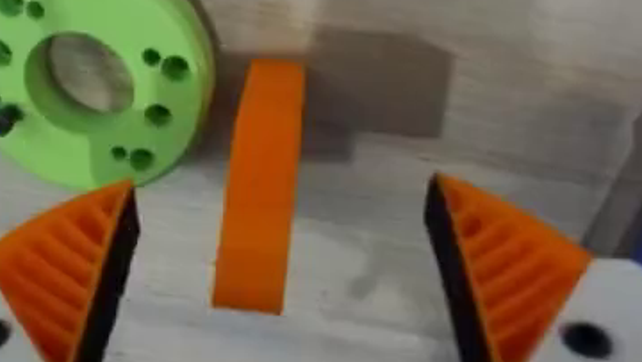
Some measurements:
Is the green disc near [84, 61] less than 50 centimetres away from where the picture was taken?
Yes.

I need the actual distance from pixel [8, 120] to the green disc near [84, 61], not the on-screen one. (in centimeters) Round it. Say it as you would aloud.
Three centimetres.

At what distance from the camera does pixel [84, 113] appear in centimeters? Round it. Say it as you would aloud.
Twenty-four centimetres.

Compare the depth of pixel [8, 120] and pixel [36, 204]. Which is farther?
Pixel [36, 204].

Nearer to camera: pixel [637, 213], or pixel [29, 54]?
Pixel [29, 54].

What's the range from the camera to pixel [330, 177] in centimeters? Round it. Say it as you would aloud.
Twenty-six centimetres.

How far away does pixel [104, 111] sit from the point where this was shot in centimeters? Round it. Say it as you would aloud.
Twenty-four centimetres.

